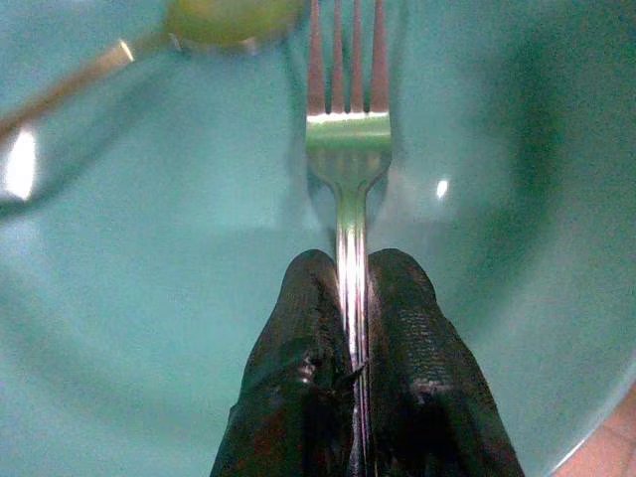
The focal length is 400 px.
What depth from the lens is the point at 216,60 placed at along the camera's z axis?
12.8 centimetres

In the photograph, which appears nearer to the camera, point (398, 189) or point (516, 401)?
point (516, 401)

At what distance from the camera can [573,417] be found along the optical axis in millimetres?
77

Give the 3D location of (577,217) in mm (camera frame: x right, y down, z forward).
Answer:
(61, -4, 95)

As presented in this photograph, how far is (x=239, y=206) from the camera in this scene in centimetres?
11.9

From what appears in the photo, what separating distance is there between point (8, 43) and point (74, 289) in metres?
0.081

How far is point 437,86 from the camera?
0.114m

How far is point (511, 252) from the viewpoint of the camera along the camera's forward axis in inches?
3.91

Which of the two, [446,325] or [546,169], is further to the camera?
[546,169]

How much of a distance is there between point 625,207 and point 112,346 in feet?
0.440

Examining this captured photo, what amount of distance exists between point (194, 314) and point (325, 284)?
56mm

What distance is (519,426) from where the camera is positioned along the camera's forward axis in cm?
8.0

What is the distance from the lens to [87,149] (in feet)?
0.423

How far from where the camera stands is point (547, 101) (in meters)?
0.105

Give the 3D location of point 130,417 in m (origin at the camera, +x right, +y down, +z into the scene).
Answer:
(-0.050, 0.048, 0.105)

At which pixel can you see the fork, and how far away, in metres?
[348, 118], 0.106 metres

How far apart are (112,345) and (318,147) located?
0.268 feet

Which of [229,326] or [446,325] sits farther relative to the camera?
[229,326]
